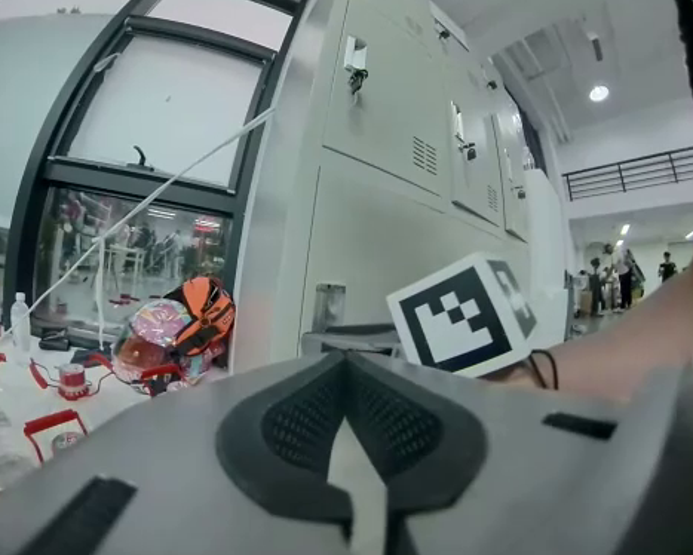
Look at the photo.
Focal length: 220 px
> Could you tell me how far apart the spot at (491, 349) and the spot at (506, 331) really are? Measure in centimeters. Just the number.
1.2
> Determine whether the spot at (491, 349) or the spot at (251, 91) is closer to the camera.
spot at (491, 349)
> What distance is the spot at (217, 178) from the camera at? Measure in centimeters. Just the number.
80.4
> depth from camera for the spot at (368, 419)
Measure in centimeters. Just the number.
9.2
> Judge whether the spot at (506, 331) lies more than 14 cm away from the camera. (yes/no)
no
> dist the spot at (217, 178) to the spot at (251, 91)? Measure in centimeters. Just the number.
50.6
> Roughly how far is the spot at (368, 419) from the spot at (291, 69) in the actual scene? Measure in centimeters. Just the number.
78.4
